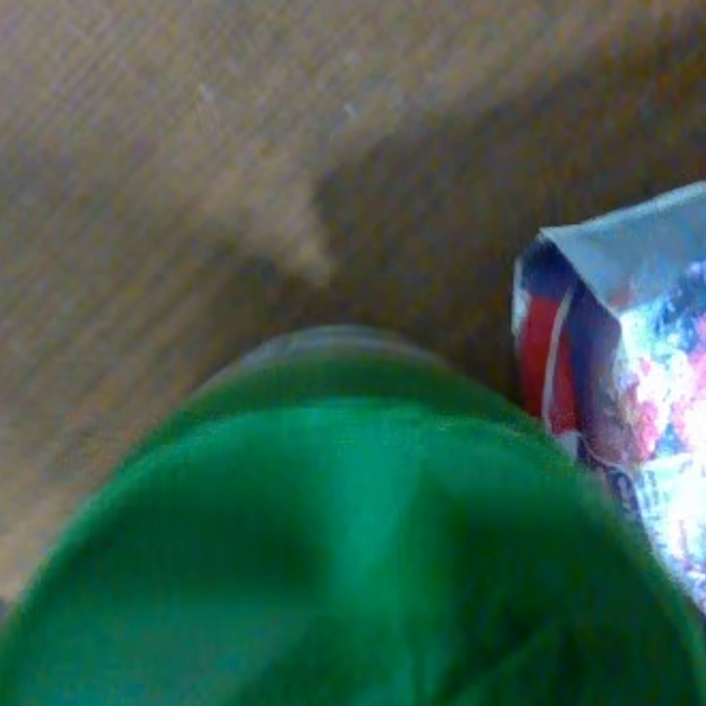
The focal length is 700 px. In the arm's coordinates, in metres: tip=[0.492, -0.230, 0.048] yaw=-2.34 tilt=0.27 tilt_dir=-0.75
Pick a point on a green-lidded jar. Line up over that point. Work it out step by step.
Green-lidded jar: at (345, 589)
Going straight down, the gripper lands at: (321, 637)
Gap right in the picture ≈ 0.003 m
Gap up in the picture ≈ 0.020 m
Picture right, in the arm's axes = (cos(yaw), sin(yaw)) = (cos(-2.34), sin(-2.34)) = (-0.696, -0.718)
Picture up, in the arm's axes = (-sin(yaw), cos(yaw)) = (0.718, -0.696)
Move = gap right × picture right + gap up × picture up = 0.003 × (-0.696, -0.718) + 0.020 × (0.718, -0.696) = (0.012, -0.016) m
Target = tip + move = (0.492, -0.230) + (0.012, -0.016) = (0.504, -0.246) m
Distance to move = √(0.012² + (-0.016)²) = 0.02000 m
Already lined up (within 0.02 m)? 0.02000 ≥ 0.02, so no
